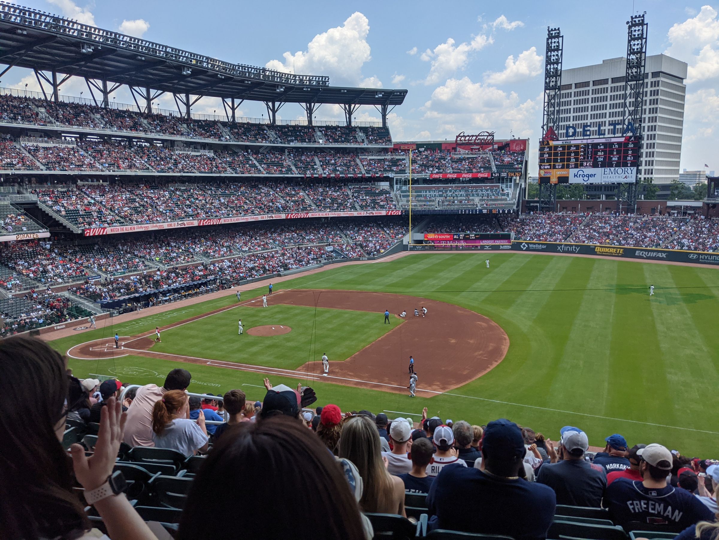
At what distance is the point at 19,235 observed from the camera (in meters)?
38.5

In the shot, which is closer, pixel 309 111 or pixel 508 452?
pixel 508 452

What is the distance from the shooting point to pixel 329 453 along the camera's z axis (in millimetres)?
1627

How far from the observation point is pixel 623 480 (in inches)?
227

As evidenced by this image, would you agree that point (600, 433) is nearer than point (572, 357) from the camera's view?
Yes

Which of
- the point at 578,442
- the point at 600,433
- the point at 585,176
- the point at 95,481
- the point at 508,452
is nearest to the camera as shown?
the point at 95,481

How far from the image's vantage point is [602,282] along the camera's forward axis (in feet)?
151

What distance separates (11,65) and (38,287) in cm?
2570

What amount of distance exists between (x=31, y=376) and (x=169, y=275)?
153 ft

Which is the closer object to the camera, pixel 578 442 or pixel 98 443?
pixel 98 443

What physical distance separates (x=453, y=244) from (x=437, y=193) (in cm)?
1099

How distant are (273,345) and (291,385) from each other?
7.77 metres

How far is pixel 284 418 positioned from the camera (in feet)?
5.96

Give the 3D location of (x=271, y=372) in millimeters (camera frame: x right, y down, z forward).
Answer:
(-4727, 5498, 25547)

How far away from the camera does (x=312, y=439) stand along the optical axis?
1.63 m

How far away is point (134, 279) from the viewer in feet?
141

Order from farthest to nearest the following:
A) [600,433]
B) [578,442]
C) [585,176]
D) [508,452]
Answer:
[585,176]
[600,433]
[578,442]
[508,452]

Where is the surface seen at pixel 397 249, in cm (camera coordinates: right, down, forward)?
(552, -302, 7006)

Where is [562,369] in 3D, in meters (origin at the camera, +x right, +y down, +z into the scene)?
(10.95, 5.38, 25.73)

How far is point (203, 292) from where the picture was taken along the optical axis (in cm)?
4531

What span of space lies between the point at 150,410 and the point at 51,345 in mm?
4508

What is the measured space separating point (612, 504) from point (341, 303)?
1387 inches

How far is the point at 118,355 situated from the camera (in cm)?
2872
